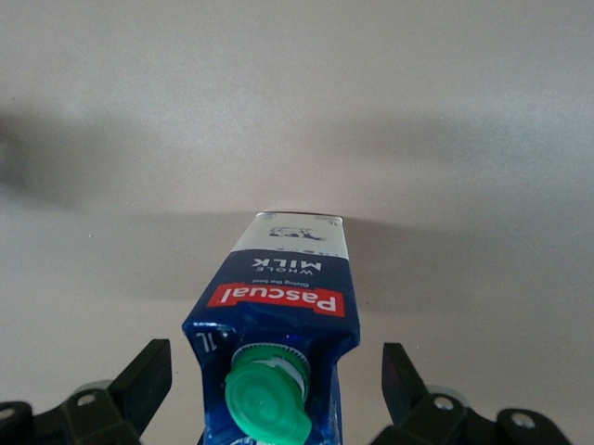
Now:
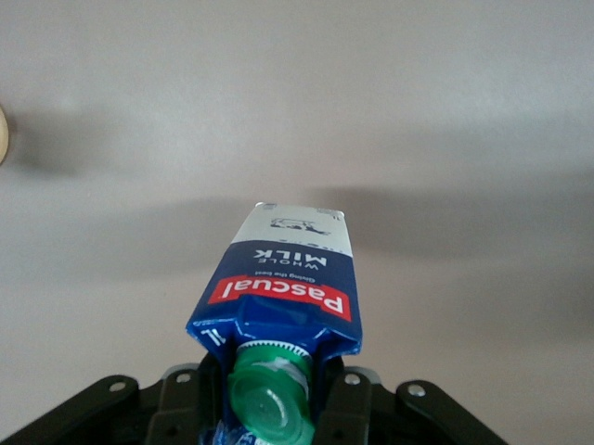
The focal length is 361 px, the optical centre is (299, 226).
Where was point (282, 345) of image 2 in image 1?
moved
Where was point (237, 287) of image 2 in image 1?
moved
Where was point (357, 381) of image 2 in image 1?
on the gripper
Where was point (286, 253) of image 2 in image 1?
moved
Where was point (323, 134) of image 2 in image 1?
[429, 198]
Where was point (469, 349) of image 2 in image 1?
out of view
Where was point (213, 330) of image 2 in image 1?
moved
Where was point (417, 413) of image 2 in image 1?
on the gripper
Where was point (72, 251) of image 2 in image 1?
[60, 305]
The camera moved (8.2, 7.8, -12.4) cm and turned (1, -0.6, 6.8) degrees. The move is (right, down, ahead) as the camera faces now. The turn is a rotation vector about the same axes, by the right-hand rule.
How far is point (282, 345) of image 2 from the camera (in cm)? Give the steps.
Same point in image 1: it moved, so can't triangulate
Depth ~ 12.3 cm
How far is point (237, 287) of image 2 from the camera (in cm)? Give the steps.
Same point in image 1: it moved, so can't triangulate
Depth ~ 14.2 cm
